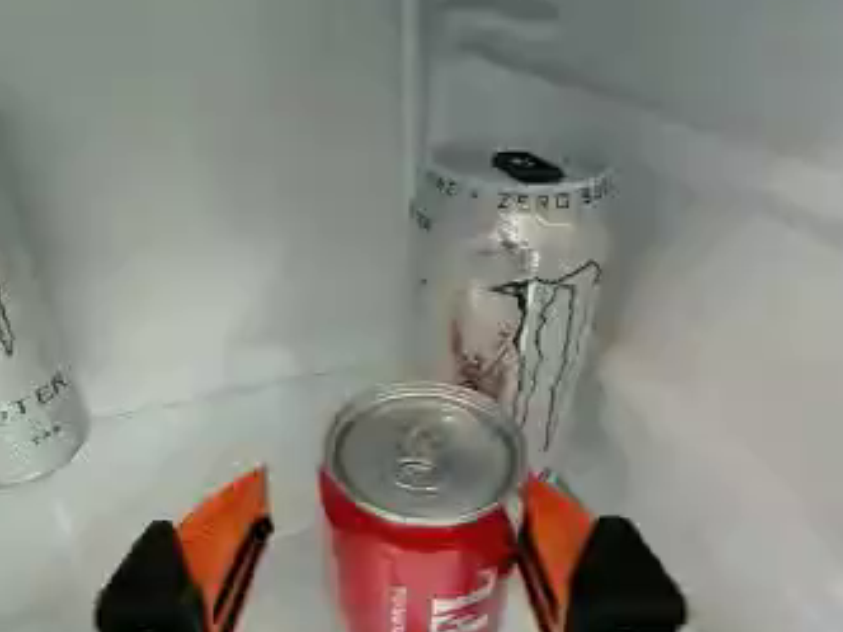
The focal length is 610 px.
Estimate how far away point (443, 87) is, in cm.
29.7
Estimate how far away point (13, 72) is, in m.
0.256
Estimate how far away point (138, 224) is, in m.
0.303
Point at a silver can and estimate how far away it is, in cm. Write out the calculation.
Position in the image: (539, 295)
Opposite edges: (416, 295), (595, 317)
Apparent size = √((595 − 416)² + (317 − 295)²) = 180 px
Physical size ≈ 5.7 cm
Depth = focal length × physical size / apparent size = 610 × 5.7 / 180 = 19.3 cm
